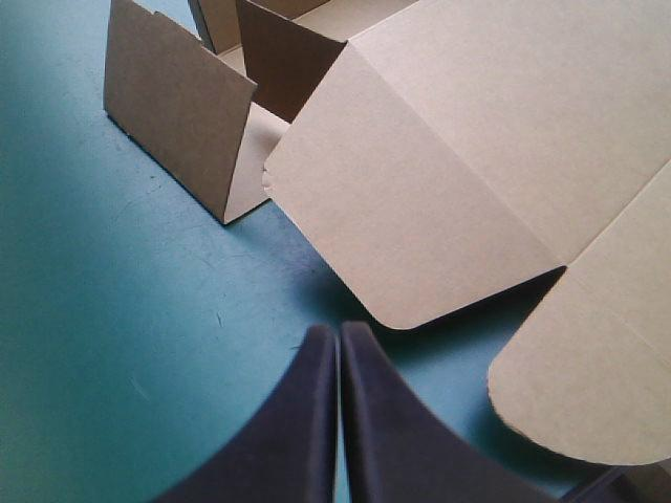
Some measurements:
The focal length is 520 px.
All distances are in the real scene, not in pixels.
Query: Please determine how far apart pixel (210, 222) and pixel (17, 406) are.
Result: 15.1cm or so.
Query: Pixel (210, 222) is how far from the camera?
Result: The camera is 35.7cm from pixel (210, 222).
Query: So how far away from us is pixel (52, 252) in this picture?
Result: The camera is 34.9cm from pixel (52, 252).
Query: What is the distance between the camera and pixel (581, 201)?
Result: The camera is 24.5cm from pixel (581, 201).
Query: distance camera pixel (49, 20)
Result: Depth: 55.4cm.
Query: Pixel (546, 451) from pixel (581, 201), distance?
Result: It comes to 12.1cm.
Query: What's the depth to pixel (17, 406)?
Result: 28.1cm.
